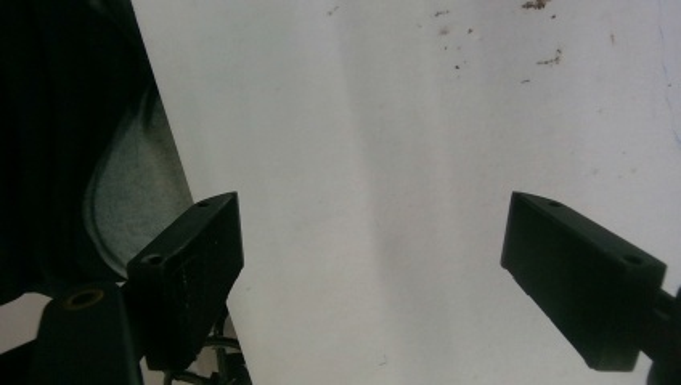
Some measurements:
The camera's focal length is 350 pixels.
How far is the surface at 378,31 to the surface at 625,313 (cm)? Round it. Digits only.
19

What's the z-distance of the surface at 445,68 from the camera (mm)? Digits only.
211

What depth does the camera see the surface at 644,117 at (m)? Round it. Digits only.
0.20

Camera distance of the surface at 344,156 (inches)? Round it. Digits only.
9

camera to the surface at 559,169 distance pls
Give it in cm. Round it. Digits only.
21

